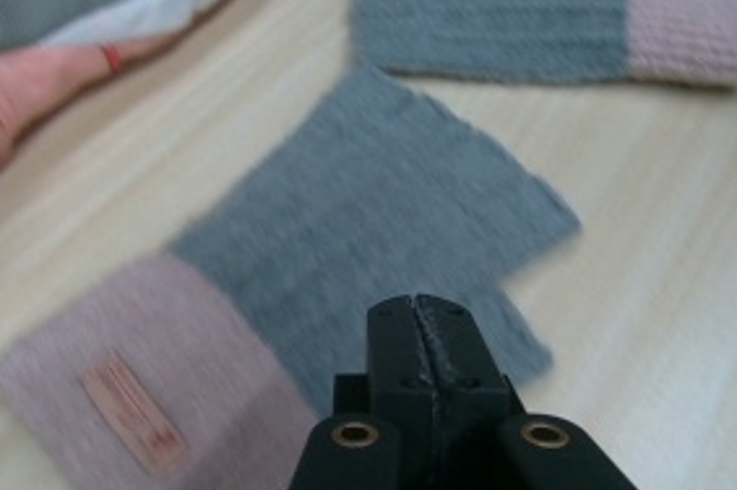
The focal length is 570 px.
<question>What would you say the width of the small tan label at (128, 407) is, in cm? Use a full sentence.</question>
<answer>From the image, the width of the small tan label at (128, 407) is estimated at 1.2 cm.</answer>
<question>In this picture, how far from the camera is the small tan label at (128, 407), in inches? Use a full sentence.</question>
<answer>Along the camera's viewing axis, the small tan label at (128, 407) is 5.9 in out.</answer>
